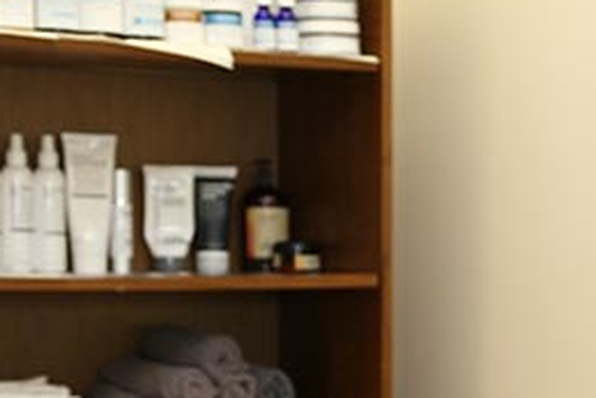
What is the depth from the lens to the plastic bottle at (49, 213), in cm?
295.9
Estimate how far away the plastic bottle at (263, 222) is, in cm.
323.6
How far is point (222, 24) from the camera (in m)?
2.959
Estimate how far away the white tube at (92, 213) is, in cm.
300.1
